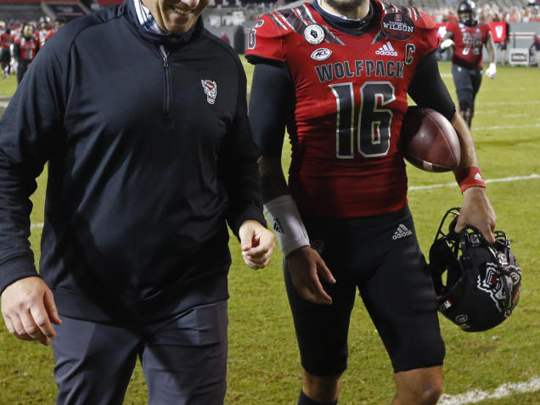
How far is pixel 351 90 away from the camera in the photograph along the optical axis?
2773mm

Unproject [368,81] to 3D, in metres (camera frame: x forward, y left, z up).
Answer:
(2.79, -0.32, 0.40)

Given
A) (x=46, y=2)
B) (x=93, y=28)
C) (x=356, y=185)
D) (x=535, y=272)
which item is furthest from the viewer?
(x=46, y=2)

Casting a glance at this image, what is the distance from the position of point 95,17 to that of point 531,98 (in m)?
17.2

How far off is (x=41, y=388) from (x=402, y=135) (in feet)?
7.19

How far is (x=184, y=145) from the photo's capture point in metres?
2.29

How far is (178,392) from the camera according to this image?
2.30 metres

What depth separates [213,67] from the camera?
2.39 m

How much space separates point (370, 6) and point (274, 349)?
223 centimetres

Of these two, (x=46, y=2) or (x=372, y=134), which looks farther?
(x=46, y=2)

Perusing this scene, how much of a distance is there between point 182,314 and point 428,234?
4.88 meters

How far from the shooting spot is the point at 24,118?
2189mm

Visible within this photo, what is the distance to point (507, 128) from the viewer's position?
1367 centimetres

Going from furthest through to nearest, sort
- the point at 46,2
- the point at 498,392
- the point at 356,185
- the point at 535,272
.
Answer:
the point at 46,2 → the point at 535,272 → the point at 498,392 → the point at 356,185

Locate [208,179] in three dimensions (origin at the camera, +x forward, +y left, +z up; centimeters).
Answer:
(238, 17, 6)

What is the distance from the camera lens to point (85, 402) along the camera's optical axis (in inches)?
89.3

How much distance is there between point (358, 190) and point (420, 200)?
5671mm

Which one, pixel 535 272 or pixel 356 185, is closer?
pixel 356 185

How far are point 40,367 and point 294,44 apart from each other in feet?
7.97

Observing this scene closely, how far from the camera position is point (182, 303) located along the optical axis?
7.69ft

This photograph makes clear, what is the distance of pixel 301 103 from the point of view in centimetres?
282

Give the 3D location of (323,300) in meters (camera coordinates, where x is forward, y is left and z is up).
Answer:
(2.74, -0.17, -0.31)

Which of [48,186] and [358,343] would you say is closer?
[48,186]
